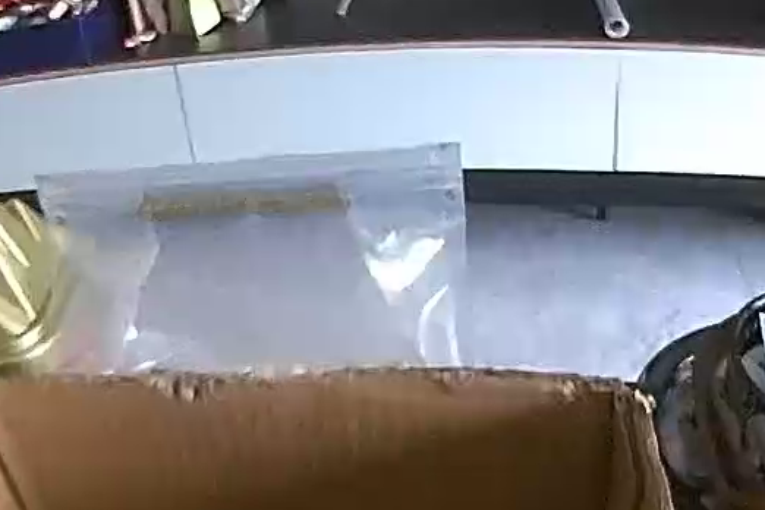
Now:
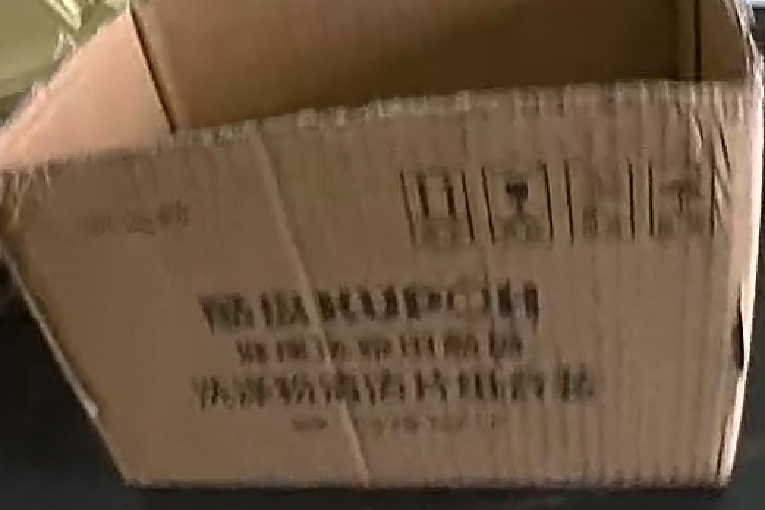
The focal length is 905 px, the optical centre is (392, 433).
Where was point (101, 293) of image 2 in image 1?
out of view
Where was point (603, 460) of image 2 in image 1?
out of view
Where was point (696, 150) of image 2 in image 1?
out of view
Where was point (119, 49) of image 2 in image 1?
out of view
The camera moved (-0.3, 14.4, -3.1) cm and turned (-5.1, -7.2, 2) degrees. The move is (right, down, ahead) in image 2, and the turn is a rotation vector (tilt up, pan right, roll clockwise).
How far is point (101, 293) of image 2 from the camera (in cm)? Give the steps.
In image 1: out of view, so can't triangulate
Estimated depth: about 27.6 cm
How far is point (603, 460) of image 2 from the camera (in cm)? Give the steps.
In image 1: out of view, so can't triangulate
Estimated depth: about 30.0 cm
